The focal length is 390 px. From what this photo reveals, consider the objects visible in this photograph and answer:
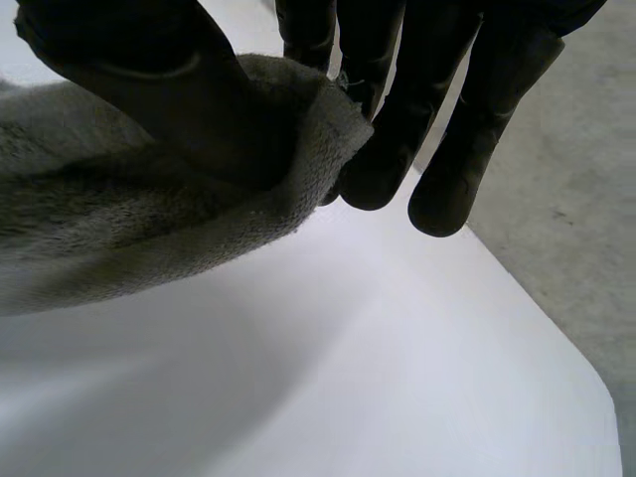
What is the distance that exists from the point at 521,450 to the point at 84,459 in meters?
0.353

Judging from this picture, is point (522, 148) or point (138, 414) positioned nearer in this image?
point (138, 414)

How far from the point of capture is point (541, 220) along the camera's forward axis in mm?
557

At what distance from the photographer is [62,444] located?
0.569 ft

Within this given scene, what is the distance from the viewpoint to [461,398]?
1.167 ft

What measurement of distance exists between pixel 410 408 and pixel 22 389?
0.865 ft

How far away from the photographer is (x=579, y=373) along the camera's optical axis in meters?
0.525

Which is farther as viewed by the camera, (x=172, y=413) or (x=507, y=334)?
(x=507, y=334)

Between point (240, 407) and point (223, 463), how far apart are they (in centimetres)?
3.1

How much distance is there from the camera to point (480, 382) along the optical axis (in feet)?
1.273

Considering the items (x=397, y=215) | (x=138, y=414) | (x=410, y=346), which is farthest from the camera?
(x=397, y=215)

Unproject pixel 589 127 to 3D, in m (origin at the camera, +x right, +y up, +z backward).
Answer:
(0.354, 0.138, -0.498)

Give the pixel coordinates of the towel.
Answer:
(150, 218)

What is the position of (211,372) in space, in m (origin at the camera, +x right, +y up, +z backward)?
(-0.062, -0.082, -0.233)

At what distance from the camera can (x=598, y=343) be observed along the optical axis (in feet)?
1.830

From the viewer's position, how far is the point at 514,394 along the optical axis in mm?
404

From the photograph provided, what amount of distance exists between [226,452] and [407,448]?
0.481 feet

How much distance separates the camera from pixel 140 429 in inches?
7.65
